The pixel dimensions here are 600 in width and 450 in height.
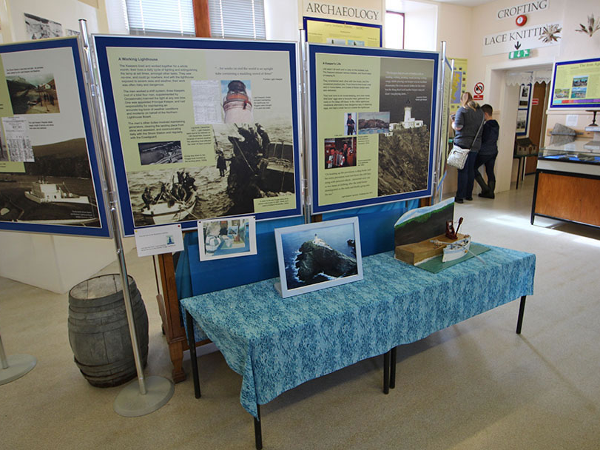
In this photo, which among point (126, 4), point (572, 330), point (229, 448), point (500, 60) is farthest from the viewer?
point (500, 60)

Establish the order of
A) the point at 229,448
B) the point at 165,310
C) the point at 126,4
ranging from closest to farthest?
the point at 229,448, the point at 165,310, the point at 126,4

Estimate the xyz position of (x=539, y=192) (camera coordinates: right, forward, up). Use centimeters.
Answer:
(297, 505, 41)

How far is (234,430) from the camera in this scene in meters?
2.03

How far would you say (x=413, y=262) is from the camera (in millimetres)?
2423

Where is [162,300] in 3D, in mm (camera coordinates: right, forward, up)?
(-849, 2627, -466)

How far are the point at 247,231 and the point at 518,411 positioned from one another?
5.43 feet

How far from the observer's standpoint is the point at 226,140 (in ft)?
6.82

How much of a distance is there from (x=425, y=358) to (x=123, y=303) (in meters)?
1.80

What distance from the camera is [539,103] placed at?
8389 mm

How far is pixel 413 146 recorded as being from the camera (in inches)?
102

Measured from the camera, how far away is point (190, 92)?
6.45 feet

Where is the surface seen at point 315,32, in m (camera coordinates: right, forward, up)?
(0.19, 5.06, 2.34)

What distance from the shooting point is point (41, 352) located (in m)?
2.79

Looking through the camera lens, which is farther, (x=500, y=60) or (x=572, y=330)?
(x=500, y=60)

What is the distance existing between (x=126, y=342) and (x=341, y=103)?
1776 mm

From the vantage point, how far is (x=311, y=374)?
6.29 feet

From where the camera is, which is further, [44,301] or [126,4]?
[126,4]

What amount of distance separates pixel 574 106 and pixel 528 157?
324 centimetres

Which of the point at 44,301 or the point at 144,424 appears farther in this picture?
the point at 44,301

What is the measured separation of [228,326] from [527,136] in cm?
848

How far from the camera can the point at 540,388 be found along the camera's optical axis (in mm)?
2219

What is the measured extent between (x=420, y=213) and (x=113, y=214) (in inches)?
67.5
